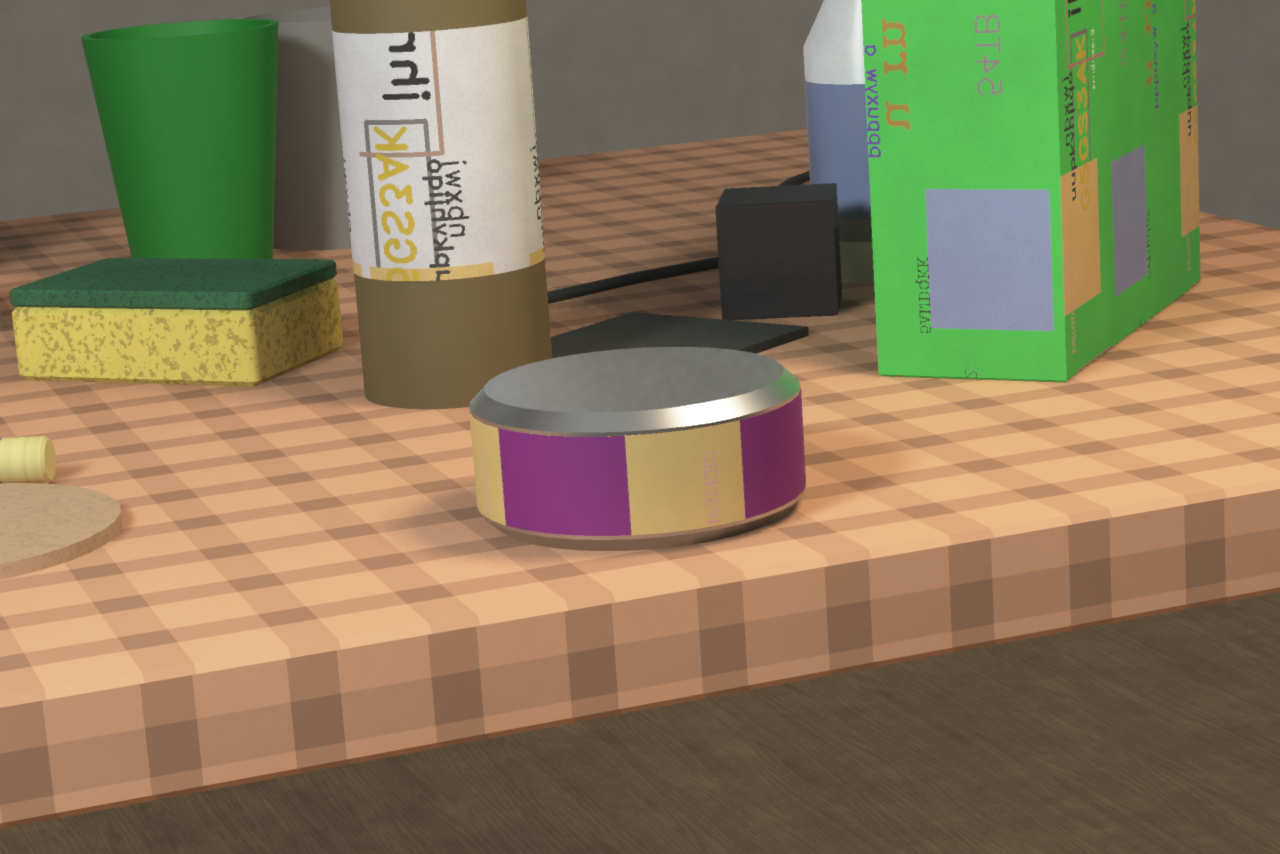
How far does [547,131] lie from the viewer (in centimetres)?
446.8

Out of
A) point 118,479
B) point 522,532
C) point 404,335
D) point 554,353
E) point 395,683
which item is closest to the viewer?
point 395,683

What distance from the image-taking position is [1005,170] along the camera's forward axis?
2.730ft

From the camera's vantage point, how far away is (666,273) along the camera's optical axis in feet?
3.462

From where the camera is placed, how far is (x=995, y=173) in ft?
2.735

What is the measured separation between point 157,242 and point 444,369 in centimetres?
28.1

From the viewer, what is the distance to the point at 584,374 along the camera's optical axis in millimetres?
728

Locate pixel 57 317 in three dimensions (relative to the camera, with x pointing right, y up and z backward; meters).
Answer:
(-0.194, 0.036, -0.933)

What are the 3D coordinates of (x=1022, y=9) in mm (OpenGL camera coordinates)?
(111, 122, -818)

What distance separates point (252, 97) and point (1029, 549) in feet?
1.633

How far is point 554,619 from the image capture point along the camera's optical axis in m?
0.650

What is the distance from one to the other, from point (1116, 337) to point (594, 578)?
0.279 m

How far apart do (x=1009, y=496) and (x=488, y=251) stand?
0.683ft

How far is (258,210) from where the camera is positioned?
1.110 metres

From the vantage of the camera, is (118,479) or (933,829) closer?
(118,479)

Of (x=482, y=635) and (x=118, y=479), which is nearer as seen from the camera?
(x=482, y=635)

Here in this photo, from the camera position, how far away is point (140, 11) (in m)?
4.338
